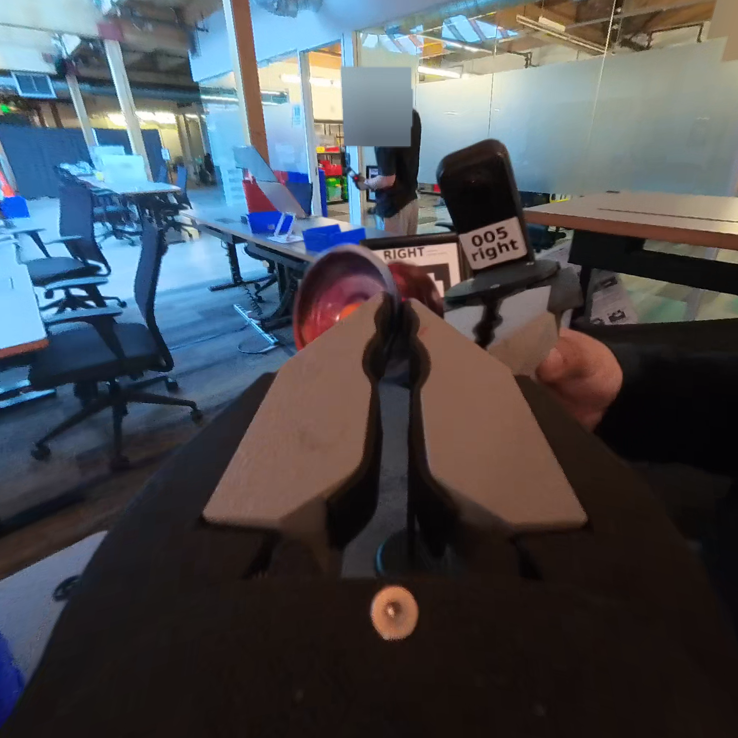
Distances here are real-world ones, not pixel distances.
Operator: How far is it from the point at x=66, y=369 over to the point at x=553, y=152?
Robot: 3.47 metres
Operator: How far away does the point at x=579, y=93 sit from the point where this was shot?
Robot: 2.67 metres
Operator: Between the point at x=574, y=18 and the point at x=553, y=152, what's closest to the camera?
Robot: The point at x=553, y=152
Operator: What's the as-the-crow-flies distance from the point at x=601, y=29 to the point at x=574, y=18?
Robot: 0.50 metres
Operator: What's the distance to the point at x=66, y=369 from the camera position?
Robot: 1.73 metres
